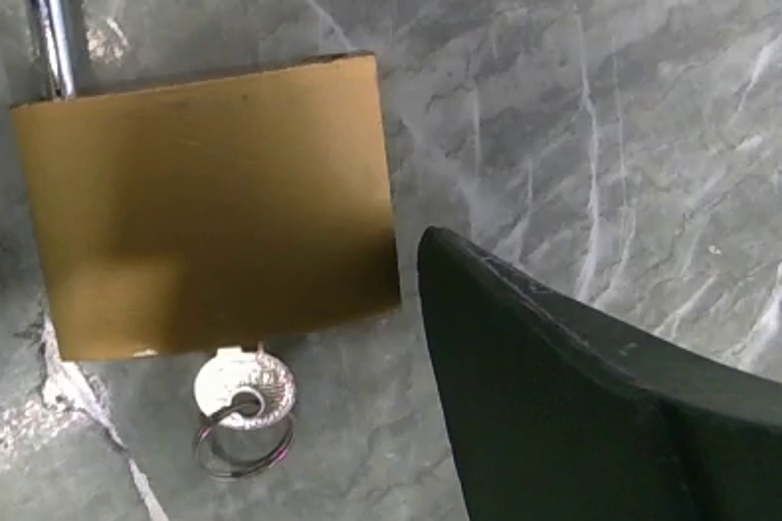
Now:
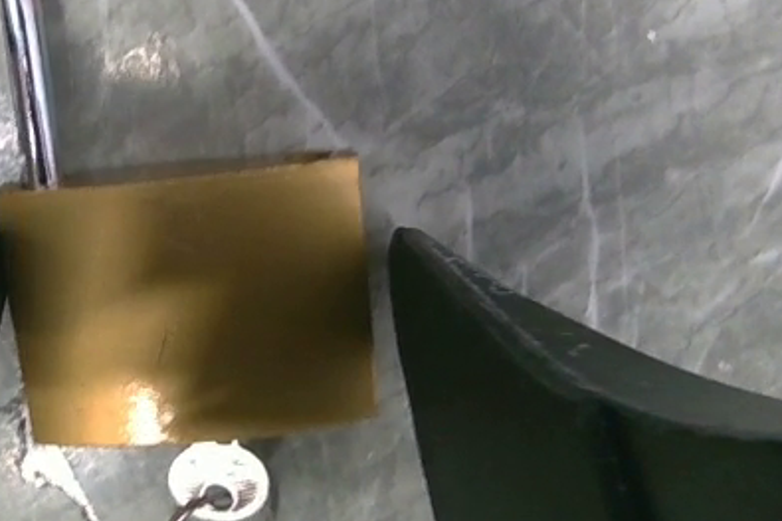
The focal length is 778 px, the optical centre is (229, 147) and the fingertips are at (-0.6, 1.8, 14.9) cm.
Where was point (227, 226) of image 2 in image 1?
[251, 126]
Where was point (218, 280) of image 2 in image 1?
[240, 183]
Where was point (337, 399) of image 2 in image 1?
[356, 300]
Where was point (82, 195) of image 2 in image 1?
[101, 103]
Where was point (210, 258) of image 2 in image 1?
[232, 161]
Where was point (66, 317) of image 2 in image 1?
[88, 230]
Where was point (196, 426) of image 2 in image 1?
[221, 334]
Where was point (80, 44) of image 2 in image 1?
out of view
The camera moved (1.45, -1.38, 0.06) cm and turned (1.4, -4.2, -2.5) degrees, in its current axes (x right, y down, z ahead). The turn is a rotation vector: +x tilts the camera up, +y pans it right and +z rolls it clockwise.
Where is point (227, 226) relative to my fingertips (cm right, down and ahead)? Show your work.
Match in image 1: (251, 126)
Lens distortion: small
Corrected for the turn = (251, 126) rotated by (-1.4, 4.2, 2.5) degrees = (309, 147)
Shift in x = 309 - 227 = 82 px
Pixels from centre = 309 - 229 = 80 px
Depth = (focal length · move right - pixels from centre · move ahead) / shift = (778 · 1.45 - 80 · 0.06) / 82 = (1128.1 - 4.8) / 82 = 1123.3 / 82 = 13.7 cm
Right of the camera = (x - centre x) · depth / focal length = (227 - 229) · 13.7 / 778 = 0.0 cm
Down from the camera = (y - centre y) · depth / focal length = (226 - 147) · 13.7 / 778 = 1.4 cm
Offset = (right, down, depth) - fingertips = (0.0, 1.4, 13.7) - (-0.6, 1.8, 14.9) = (0.6, -0.4, -1.2) cm
Between the fingers? maybe
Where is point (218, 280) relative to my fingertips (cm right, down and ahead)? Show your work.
Match in image 1: (240, 183)
Lens distortion: small
Corrected for the turn = (240, 183) rotated by (-1.4, 4.2, 2.5) degrees = (295, 204)
Shift in x = 295 - 218 = 77 px
Pixels from centre = 295 - 229 = 66 px
Depth = (focal length · move right - pixels from centre · move ahead) / shift = (778 · 1.45 - 66 · 0.06) / 77 = (1128.1 - 3.96) / 77 = 1124.14 / 77 = 14.6 cm
Right of the camera = (x - centre x) · depth / focal length = (218 - 229) · 14.6 / 778 = -0.2 cm
Down from the camera = (y - centre y) · depth / focal length = (280 - 147) · 14.6 / 778 = 2.5 cm
Offset = (right, down, depth) - fingertips = (-0.2, 2.5, 14.6) - (-0.6, 1.8, 14.9) = (0.4, 0.7, -0.3) cm
Between the fingers? yes
